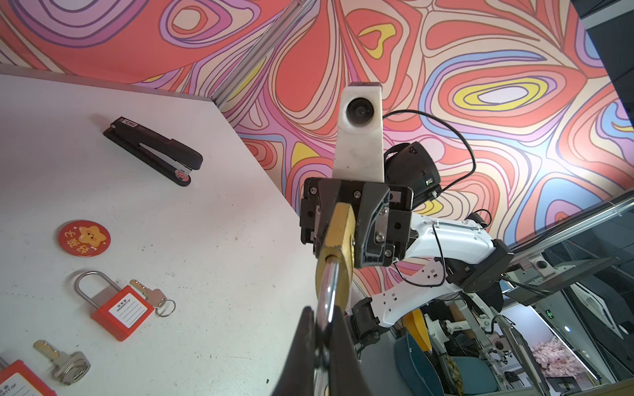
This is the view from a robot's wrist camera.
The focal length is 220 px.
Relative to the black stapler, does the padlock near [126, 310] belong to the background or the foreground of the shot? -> The foreground.
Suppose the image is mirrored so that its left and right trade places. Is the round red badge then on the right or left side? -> Right.
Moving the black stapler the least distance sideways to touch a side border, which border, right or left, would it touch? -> Left.
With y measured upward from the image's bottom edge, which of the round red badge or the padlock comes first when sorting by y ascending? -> The padlock.
